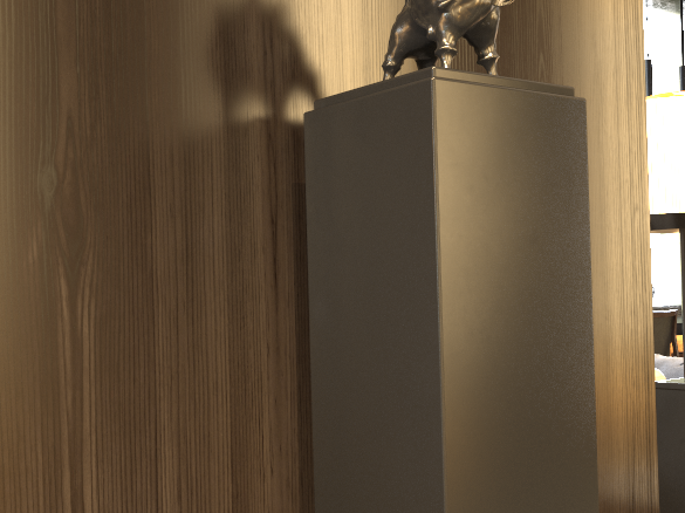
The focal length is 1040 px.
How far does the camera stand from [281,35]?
1.31 meters

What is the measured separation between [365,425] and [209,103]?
424 millimetres

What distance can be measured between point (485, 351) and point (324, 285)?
0.74 feet

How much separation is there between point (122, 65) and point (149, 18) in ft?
0.22

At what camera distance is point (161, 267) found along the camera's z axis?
1.20 m

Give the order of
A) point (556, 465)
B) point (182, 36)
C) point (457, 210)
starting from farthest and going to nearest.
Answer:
1. point (182, 36)
2. point (556, 465)
3. point (457, 210)

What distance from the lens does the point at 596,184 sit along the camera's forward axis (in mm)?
1656

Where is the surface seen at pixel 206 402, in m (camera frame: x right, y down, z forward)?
(-0.16, 0.17, 1.22)

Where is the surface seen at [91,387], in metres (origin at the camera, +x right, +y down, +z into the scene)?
(-0.27, 0.14, 1.14)

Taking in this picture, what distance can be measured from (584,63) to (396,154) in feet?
2.16

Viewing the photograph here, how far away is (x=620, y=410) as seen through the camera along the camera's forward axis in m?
1.67

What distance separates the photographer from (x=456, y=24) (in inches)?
45.8

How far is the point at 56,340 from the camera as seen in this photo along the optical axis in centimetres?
112

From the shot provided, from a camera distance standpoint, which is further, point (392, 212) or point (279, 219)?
point (279, 219)

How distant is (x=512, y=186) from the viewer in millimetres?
1130

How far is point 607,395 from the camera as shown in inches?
64.9

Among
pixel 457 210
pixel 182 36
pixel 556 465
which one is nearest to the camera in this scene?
pixel 457 210

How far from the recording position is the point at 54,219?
44.4 inches

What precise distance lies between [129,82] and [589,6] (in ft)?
2.70

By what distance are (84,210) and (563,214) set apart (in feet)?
1.76

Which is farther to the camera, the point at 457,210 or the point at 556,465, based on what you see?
the point at 556,465

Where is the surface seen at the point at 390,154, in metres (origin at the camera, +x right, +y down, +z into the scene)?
(0.05, -0.11, 1.13)
